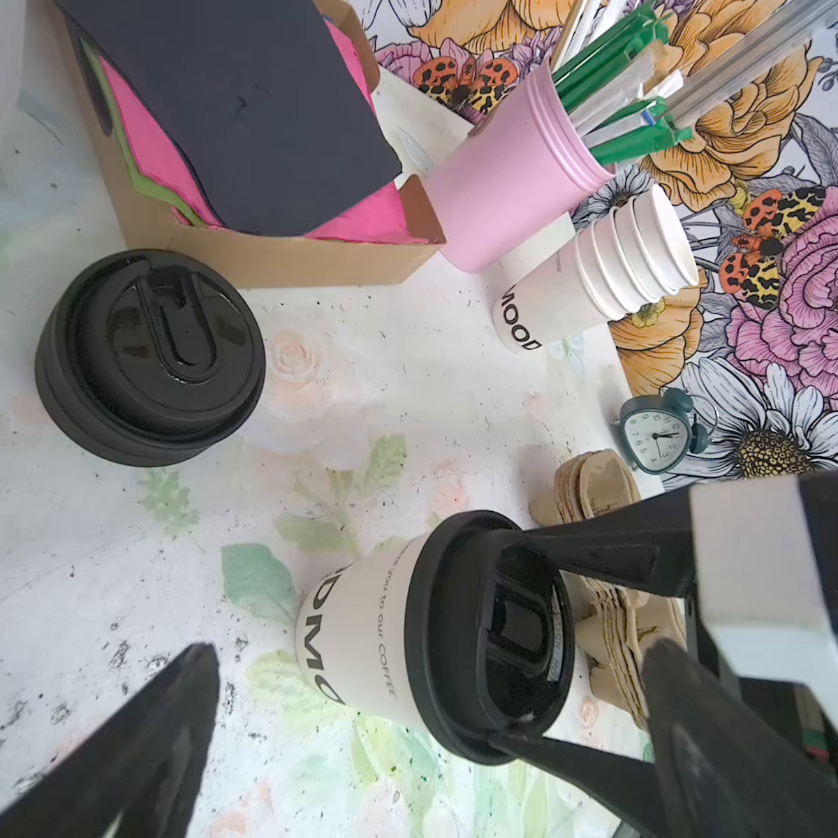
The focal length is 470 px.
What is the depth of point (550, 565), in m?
0.207
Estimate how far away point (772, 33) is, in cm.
63.9
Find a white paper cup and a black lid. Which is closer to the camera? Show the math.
White paper cup: pixel (657, 219), depth ≈ 37.3 cm
Black lid: pixel (150, 353), depth ≈ 19.1 cm
Depths: 19.1 < 37.3
Closer: black lid
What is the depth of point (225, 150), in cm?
24.0
